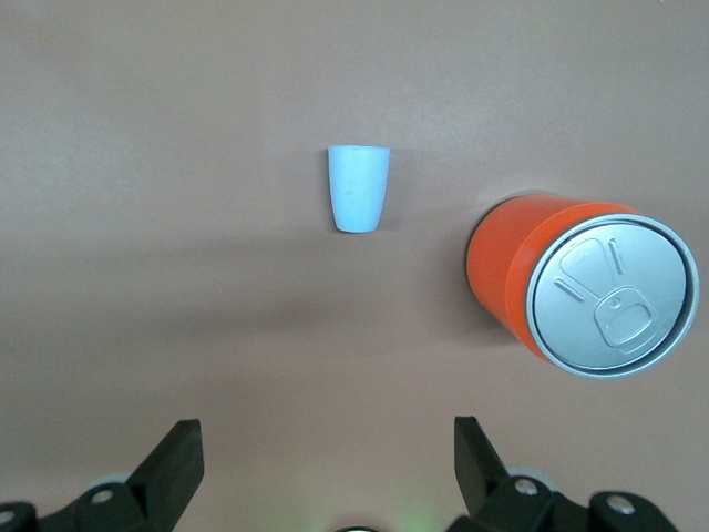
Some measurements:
TCP lateral offset to the orange can: 23 cm to the right
the light-blue cup relative offset (hand frame): 2 cm to the right, then 14 cm up, then 37 cm forward
fingertips to the orange can along approach axis: 24 cm
